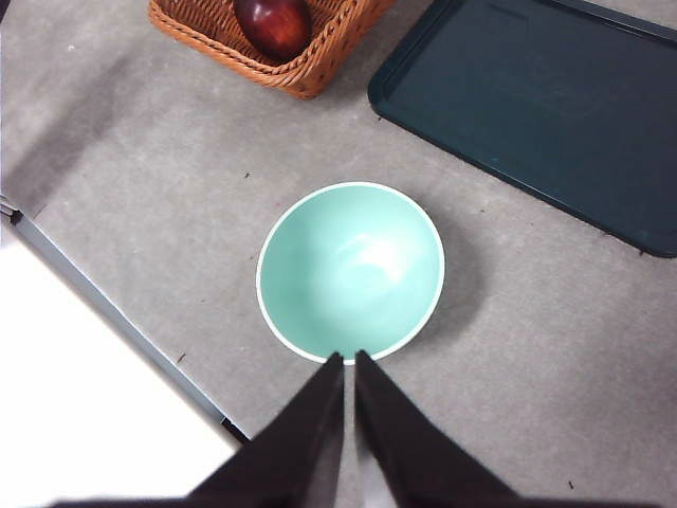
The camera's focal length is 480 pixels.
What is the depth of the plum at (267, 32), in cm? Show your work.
Actual size ~ 5.8 cm
Edges: (242, 32), (311, 32)
Size in the image = 311 - 242 = 69 px
Distance from the camera = focal length * actual size / size in the image = 480 * 5.8 / 69 = 40.3 cm
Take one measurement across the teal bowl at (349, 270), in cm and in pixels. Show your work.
Actual size ~ 11.6 cm
Edges: (256, 276), (444, 265)
Size in the image = sqrt((444 - 256)**2 + (276 - 265)**2) = 188 px
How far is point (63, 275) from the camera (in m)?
0.42
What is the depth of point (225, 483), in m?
0.07
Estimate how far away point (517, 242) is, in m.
0.33
